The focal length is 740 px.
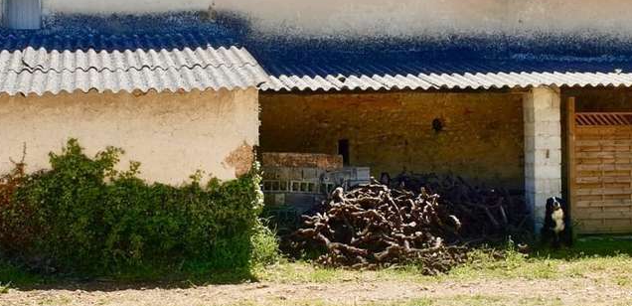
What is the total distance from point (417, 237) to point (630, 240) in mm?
3665

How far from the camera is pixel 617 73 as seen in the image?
11.7 meters

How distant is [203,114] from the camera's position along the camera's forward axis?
29.6ft

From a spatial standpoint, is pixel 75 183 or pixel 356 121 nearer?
pixel 75 183

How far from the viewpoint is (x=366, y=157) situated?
13327mm

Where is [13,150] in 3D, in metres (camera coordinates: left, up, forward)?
(3.63, 0.03, 8.58)

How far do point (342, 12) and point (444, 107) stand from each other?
8.60 ft

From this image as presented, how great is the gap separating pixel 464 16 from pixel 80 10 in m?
6.28

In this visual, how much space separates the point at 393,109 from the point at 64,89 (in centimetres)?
669

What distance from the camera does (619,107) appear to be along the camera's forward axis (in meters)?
13.7

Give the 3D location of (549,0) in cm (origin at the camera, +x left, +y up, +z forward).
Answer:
(-387, 257, 1300)

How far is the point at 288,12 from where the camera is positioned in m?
12.2

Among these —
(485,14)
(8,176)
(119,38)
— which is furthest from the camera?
(485,14)

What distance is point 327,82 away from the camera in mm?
10334

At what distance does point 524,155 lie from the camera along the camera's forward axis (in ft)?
43.0

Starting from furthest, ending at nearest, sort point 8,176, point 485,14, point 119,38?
1. point 485,14
2. point 119,38
3. point 8,176

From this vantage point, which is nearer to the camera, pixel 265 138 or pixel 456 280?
pixel 456 280

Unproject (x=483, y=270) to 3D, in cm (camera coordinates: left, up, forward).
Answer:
(-199, -142, 935)

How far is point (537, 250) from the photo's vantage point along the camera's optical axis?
34.5 ft

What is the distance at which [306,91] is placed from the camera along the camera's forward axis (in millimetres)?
10435

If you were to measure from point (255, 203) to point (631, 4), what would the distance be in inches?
312

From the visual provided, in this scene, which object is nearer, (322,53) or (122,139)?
(122,139)

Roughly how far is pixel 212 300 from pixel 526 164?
6066 millimetres
